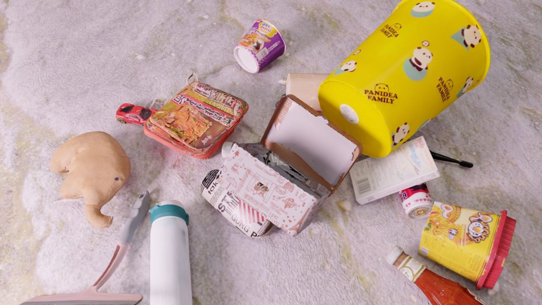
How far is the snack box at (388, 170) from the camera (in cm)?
74.6
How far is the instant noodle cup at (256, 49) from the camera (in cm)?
98.8
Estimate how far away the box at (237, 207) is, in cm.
73.8
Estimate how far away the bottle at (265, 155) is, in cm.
80.9
